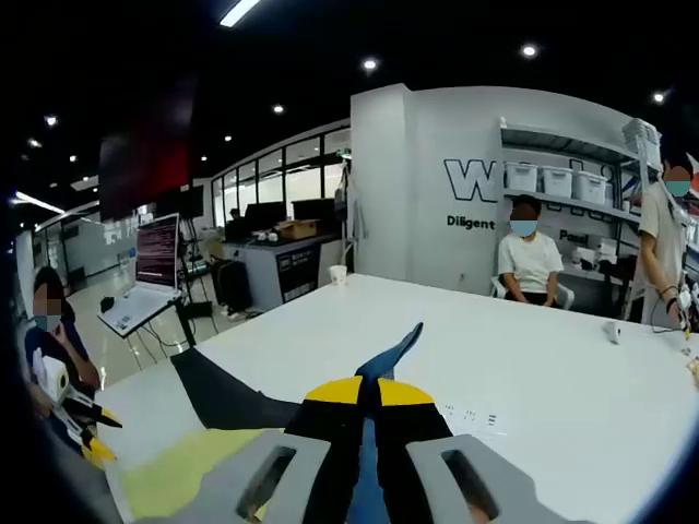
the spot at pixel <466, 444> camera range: 50 mm
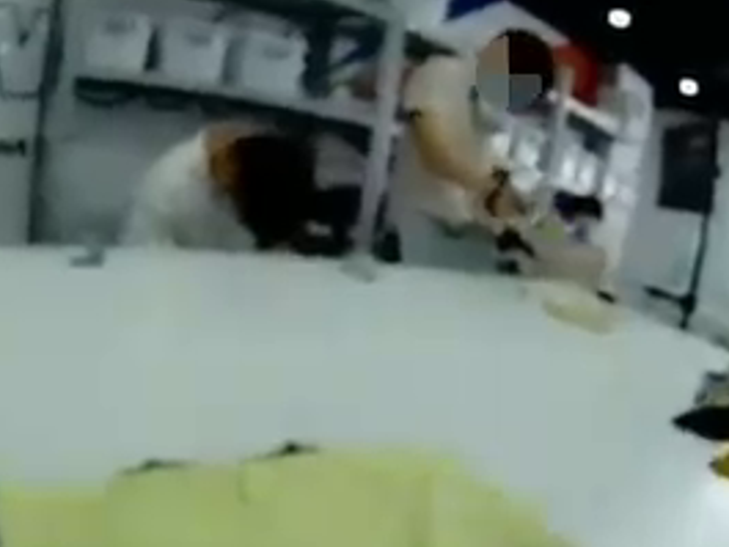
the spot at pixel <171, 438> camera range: 451 mm
